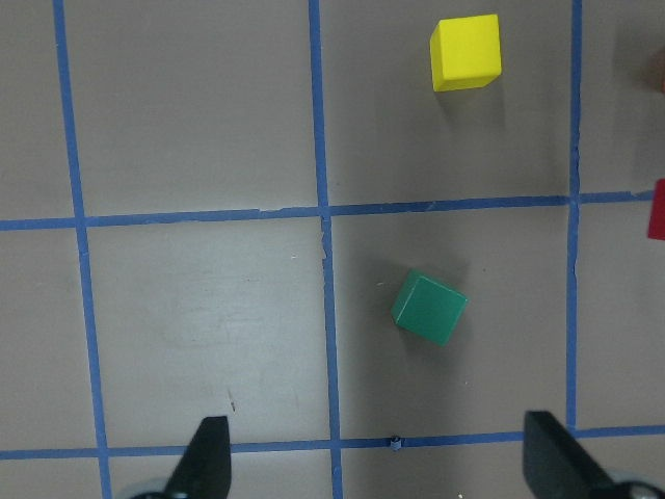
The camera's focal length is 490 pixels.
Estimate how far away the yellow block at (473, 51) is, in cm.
42.7
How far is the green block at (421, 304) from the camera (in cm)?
45.9
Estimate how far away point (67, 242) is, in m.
0.484
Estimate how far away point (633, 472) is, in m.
0.521
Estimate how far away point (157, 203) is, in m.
0.479
